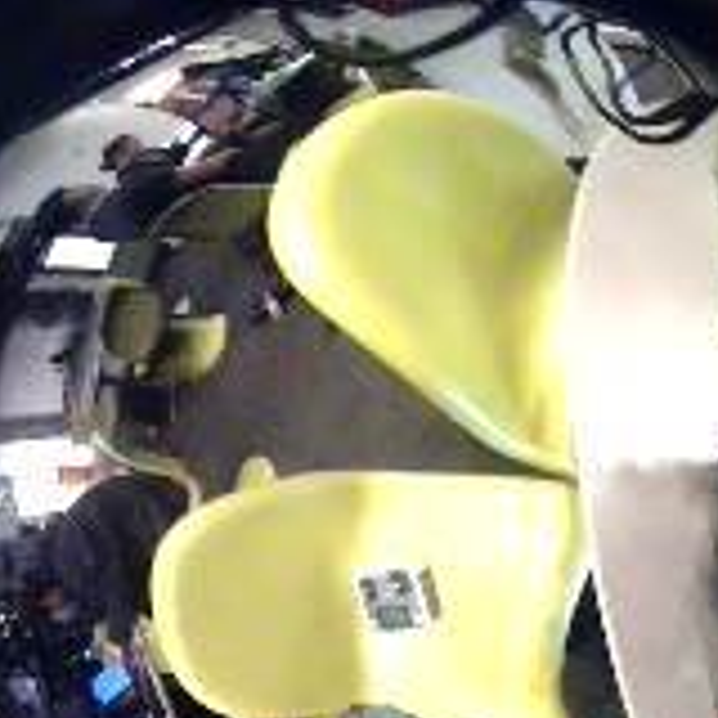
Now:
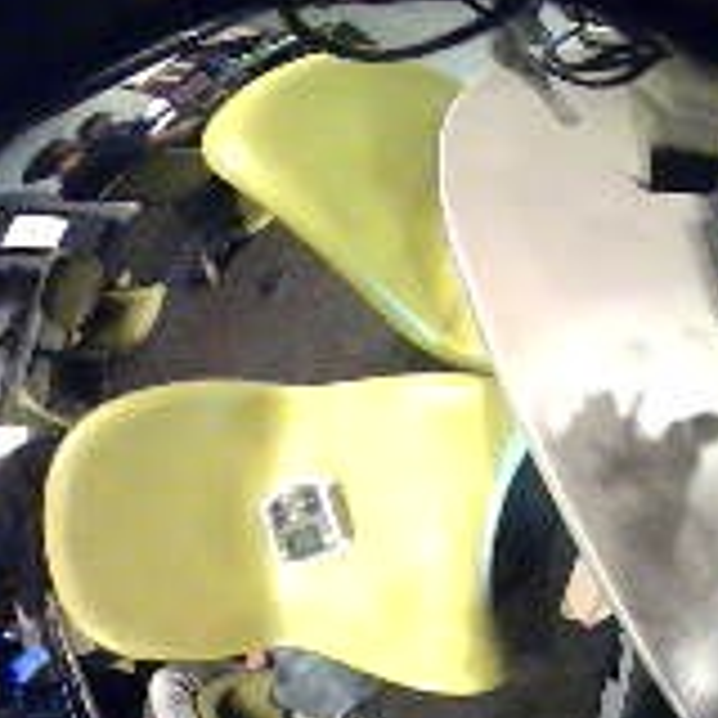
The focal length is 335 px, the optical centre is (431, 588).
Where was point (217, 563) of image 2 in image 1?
[315, 633]
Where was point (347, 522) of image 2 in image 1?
[435, 605]
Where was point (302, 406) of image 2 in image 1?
[394, 495]
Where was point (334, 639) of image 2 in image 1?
[415, 701]
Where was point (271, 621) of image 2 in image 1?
[359, 682]
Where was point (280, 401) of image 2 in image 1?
[373, 489]
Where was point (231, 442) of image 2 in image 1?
[326, 528]
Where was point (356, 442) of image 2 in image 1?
[443, 533]
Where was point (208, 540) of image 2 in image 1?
[307, 614]
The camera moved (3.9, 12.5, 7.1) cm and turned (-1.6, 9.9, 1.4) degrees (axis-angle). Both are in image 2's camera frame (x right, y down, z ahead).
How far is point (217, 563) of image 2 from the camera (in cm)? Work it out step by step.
Same point in image 1: (315, 633)
Lens distortion: too large to triangulate
Depth: about 53.6 cm
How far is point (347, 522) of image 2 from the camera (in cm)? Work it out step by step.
Same point in image 1: (435, 605)
Lens distortion: small
Corrected for the turn = (435, 605) rotated by (1.6, -9.9, -1.4) degrees = (377, 596)
Parallax in y = 596 - 522 = 74 px
Pixels from centre = 596 - 588 = 8 px
Depth = (focal length * move down - pixels from centre * move ahead) / parallax = (335 * 12.5 - 8 * 7.1) / 74 = (4187.5 - 56.8) / 74 = 4130.7 / 74 = 55.8 cm
